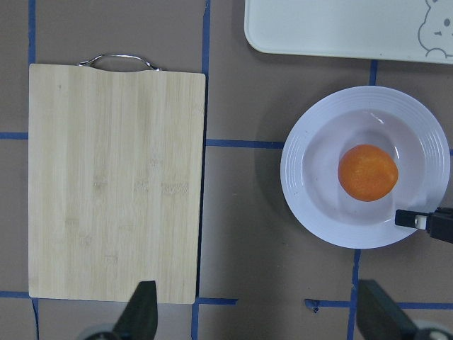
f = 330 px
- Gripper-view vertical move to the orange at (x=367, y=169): Up
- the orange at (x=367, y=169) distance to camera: 42.3 cm
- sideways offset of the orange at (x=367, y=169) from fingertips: Right: 16.4 cm
